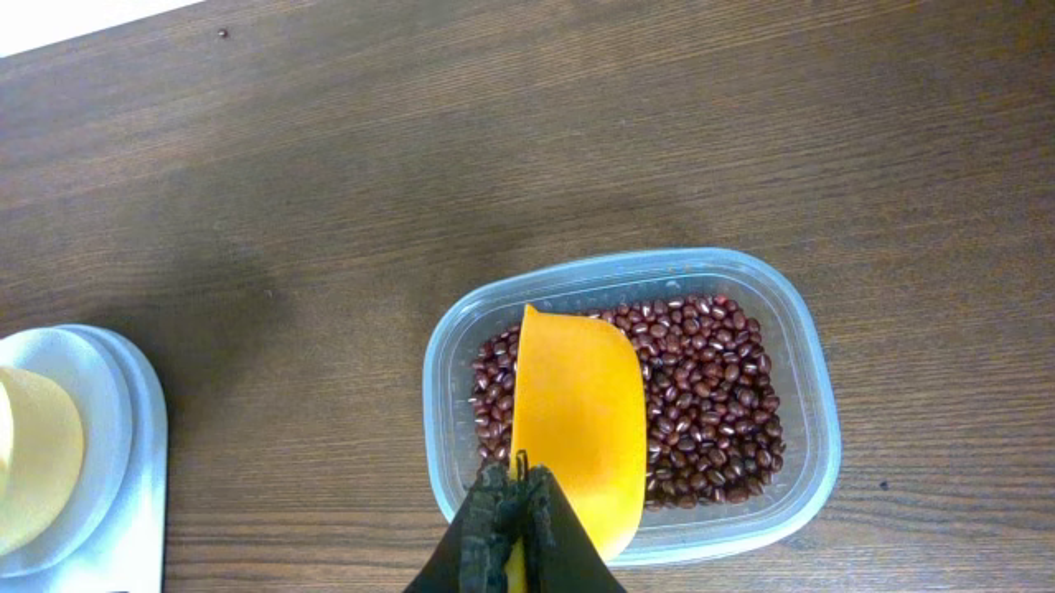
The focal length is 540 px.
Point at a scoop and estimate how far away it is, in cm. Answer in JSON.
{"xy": [581, 401], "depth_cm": 11.7}
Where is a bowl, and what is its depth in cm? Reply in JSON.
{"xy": [716, 529], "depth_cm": 20.4}
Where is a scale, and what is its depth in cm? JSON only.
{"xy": [96, 552], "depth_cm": 30.3}
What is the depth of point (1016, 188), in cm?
26.9
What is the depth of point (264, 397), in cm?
33.0
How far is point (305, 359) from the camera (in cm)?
33.0
